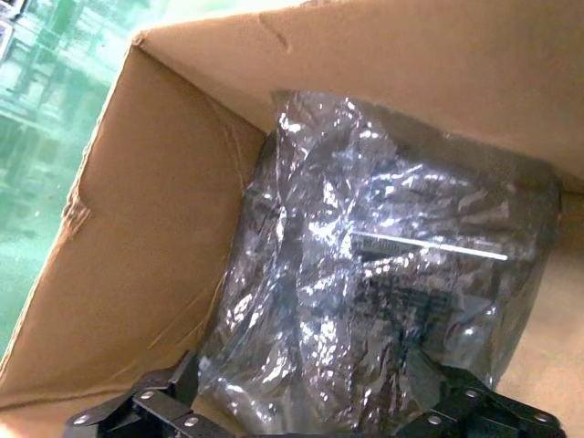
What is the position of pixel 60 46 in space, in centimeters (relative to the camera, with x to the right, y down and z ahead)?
(-214.6, -159.9, 331.9)

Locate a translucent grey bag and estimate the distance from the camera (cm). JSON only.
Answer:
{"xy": [365, 275], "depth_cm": 20.3}

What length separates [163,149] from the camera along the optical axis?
24.2cm

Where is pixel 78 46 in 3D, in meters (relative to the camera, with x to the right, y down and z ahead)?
(-1.830, -1.490, 3.076)

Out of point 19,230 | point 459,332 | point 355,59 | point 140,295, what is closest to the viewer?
point 355,59

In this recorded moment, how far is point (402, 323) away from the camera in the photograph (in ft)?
0.644

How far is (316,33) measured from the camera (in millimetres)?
140

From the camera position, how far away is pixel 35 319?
0.207 m

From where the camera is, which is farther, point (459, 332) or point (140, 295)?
point (140, 295)

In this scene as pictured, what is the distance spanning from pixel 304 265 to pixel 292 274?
13 mm

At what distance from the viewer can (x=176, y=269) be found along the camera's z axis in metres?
0.275

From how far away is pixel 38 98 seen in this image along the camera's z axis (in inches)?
130.29

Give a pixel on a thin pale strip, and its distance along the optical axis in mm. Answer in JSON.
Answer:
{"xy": [430, 245], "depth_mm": 190}

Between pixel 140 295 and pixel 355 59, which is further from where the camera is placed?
pixel 140 295

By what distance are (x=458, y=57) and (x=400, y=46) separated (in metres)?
0.020

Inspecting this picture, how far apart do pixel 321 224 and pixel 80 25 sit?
390.7 centimetres

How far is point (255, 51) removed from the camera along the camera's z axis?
173 mm

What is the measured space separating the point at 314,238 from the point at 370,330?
0.206 ft

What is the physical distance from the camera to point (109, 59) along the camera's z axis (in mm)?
2663
